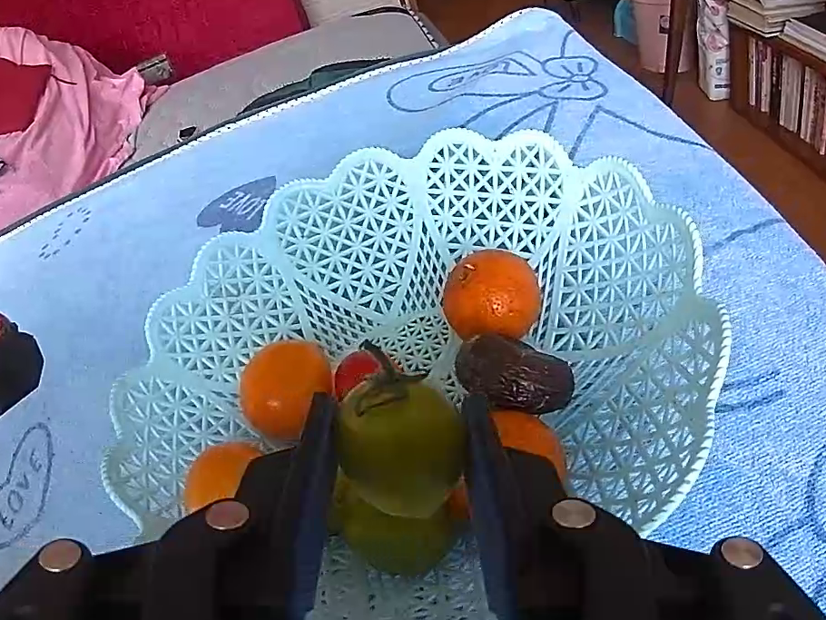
Query: Is the claim 'the dark avocado is nearer the camera than the green fruit seen at <398, 436>' false?
Result: yes
Query: If this were one lens of a stereo pair, which would show the smaller disparity between left and right images: the green fruit seen at <398, 436> or the dark avocado?
Result: the dark avocado
